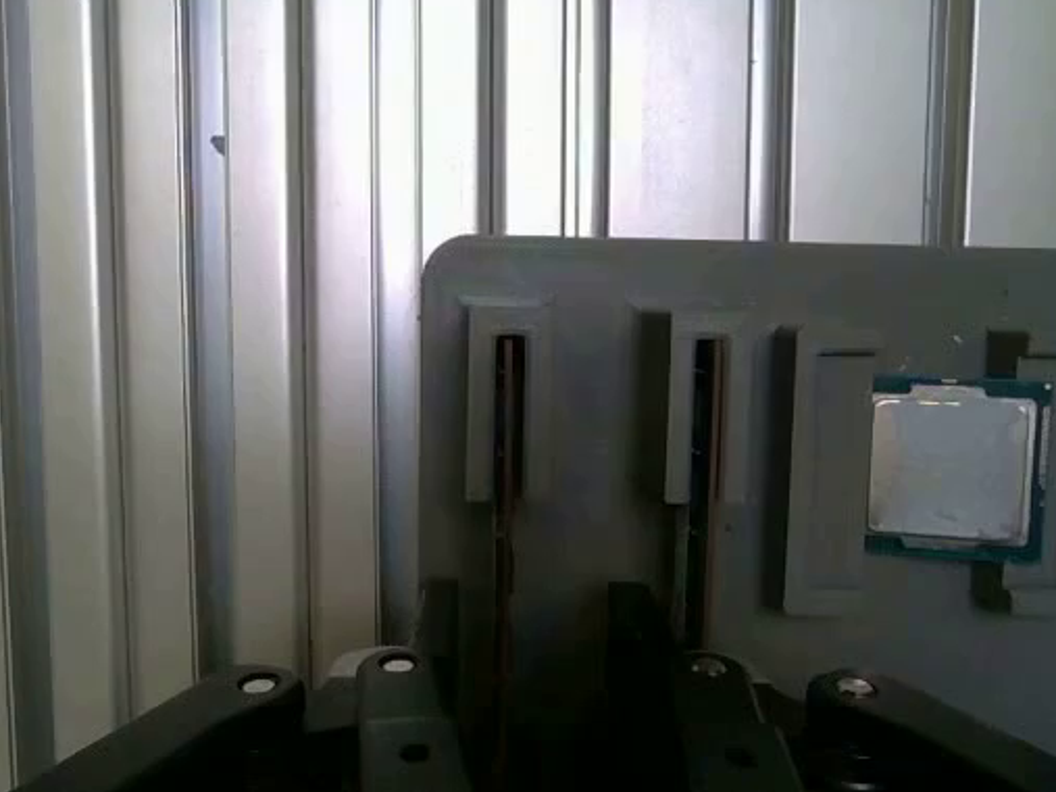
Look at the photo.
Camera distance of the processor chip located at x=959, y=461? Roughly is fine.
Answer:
Depth: 16 cm.
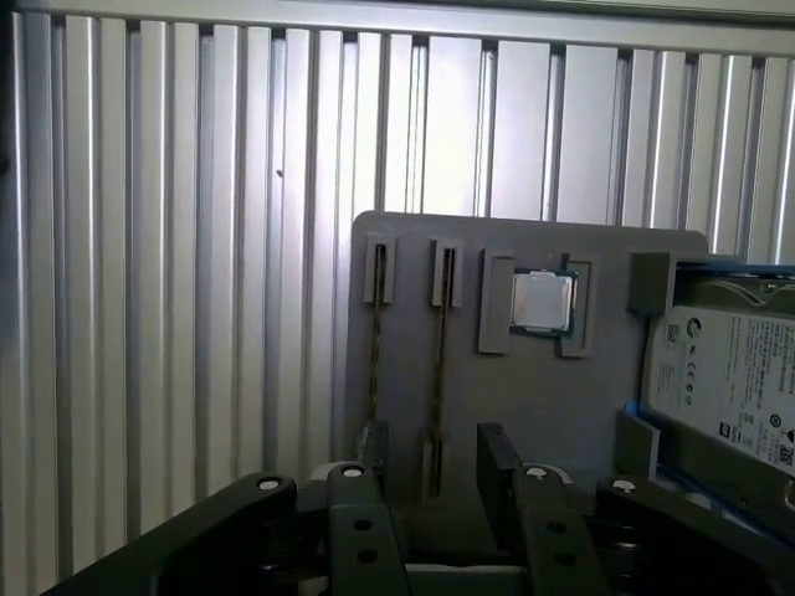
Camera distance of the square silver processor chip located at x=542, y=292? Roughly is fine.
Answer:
Depth: 27 cm.
